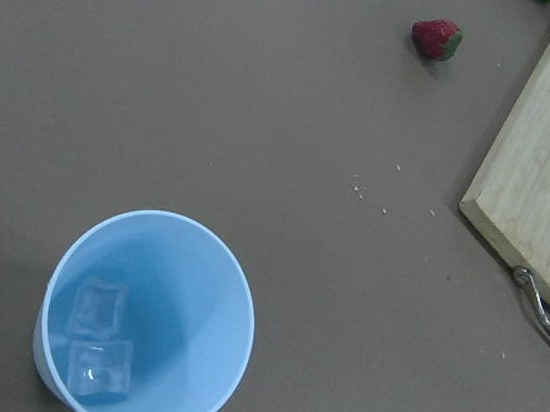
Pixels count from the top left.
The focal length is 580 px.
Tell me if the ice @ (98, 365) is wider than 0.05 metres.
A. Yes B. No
B.
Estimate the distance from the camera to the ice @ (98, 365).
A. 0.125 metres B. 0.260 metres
B.
